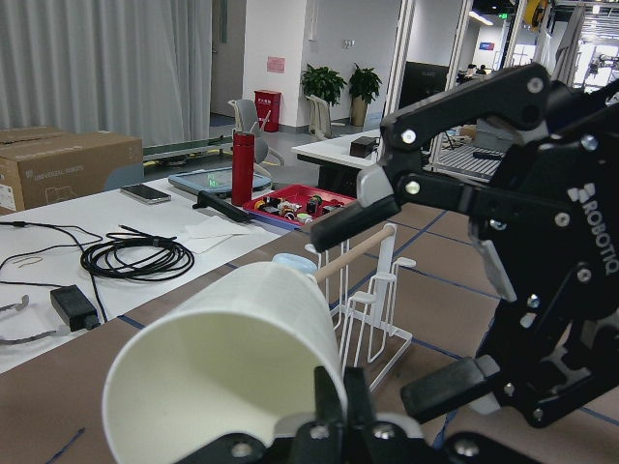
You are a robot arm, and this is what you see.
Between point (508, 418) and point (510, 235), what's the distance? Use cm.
48.8 cm
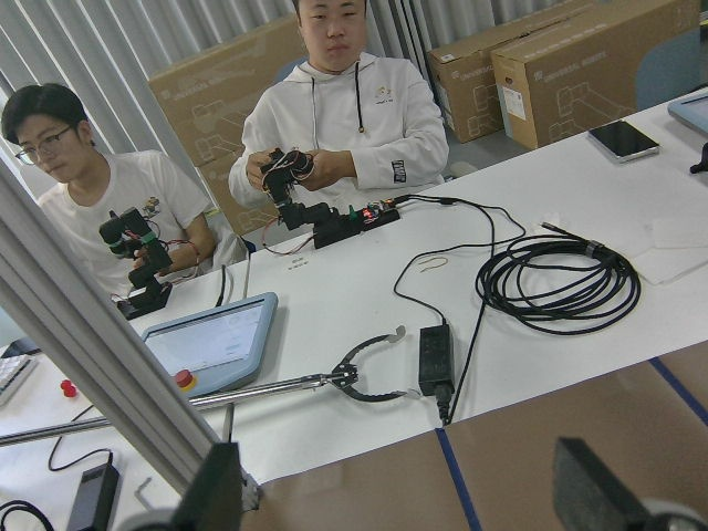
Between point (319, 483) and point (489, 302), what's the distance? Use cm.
38.6 cm
